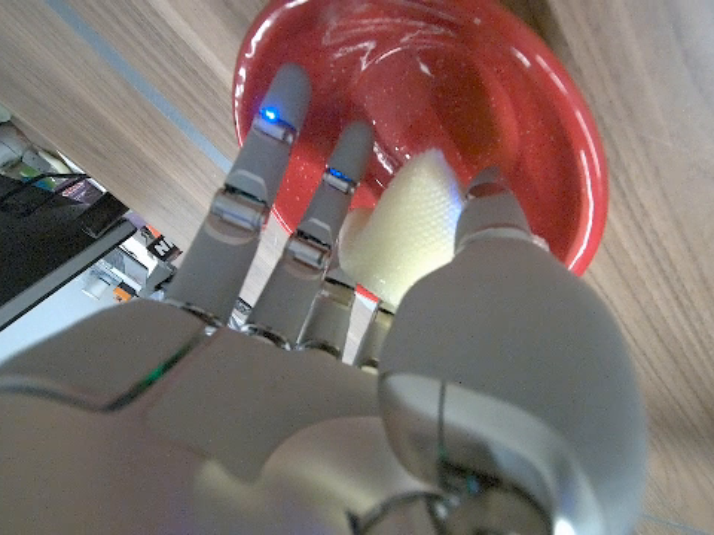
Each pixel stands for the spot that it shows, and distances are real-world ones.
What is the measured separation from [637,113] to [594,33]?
3.4cm

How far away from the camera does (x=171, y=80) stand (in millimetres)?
236

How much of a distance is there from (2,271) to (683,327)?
0.810m

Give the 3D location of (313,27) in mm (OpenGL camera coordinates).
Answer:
(-14, 75, -114)

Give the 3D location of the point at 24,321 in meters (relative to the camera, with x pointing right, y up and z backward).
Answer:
(-1.611, -0.246, -1.709)

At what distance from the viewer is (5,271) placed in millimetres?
537

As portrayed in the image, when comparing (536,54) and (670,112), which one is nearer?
(536,54)

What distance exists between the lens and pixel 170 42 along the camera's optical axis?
0.212 m

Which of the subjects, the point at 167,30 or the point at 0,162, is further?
the point at 0,162

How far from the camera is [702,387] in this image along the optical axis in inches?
7.94

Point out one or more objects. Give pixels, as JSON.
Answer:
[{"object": "bowl", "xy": [561, 134]}, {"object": "sponge", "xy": [406, 223]}]

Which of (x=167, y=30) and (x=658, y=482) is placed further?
(x=658, y=482)

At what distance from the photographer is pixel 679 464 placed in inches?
11.00

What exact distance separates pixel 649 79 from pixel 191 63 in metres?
0.238

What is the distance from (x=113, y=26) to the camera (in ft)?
0.739

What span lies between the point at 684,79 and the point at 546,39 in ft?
0.157

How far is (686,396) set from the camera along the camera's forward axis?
0.215 meters

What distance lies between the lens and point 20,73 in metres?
0.329
